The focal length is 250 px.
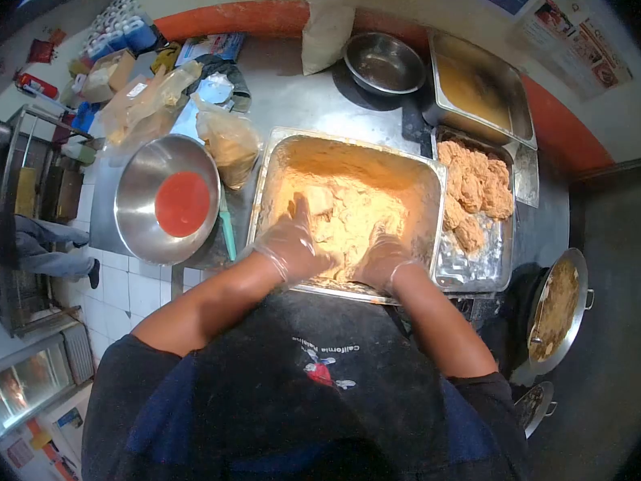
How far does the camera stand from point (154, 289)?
1299mm

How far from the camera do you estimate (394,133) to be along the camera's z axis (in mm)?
539

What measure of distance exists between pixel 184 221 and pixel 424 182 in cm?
51.4

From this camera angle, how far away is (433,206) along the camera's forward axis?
1.386ft

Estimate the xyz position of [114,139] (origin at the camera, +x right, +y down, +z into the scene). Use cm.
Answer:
(-54.7, -27.3, 44.5)

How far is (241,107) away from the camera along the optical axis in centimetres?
50.8

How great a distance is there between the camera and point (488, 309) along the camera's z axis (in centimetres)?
71.2

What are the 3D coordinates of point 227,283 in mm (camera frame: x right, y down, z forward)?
(-116, 54, 290)

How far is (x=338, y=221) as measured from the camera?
47.8 cm

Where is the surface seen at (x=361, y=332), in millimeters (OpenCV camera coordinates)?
(50, 111, 285)

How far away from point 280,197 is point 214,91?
0.298m

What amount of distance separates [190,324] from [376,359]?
221 millimetres

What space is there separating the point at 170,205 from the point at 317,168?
349 mm

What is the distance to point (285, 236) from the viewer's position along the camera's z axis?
368mm

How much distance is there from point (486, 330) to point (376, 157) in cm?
77.5

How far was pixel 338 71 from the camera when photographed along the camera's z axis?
52.3cm

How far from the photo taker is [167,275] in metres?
1.295

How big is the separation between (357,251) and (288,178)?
0.210 meters
